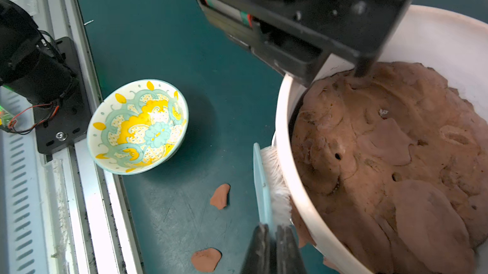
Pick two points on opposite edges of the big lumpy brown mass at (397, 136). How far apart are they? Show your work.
Physical size ≈ 17.5 cm
Edge pixels: (394, 273), (399, 62)
Size in the image = √((399 − 394)² + (273 − 62)²) = 211 px
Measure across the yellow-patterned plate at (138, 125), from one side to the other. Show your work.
Physical size ≈ 11.8 cm
Edge pixels: (117, 89), (158, 164)
Size in the image = √((158 − 117)² + (164 − 89)²) = 85 px
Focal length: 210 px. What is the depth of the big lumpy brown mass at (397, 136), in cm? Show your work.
Distance from the camera = focal length × physical size / size in the image = 210 × 17.5 / 211 = 17.4 cm
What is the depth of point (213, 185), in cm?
29.9
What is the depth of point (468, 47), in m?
0.193
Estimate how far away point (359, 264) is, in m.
0.106
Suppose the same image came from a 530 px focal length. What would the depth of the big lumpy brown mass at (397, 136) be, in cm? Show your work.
Distance from the camera = focal length × physical size / size in the image = 530 × 17.5 / 211 = 44.0 cm
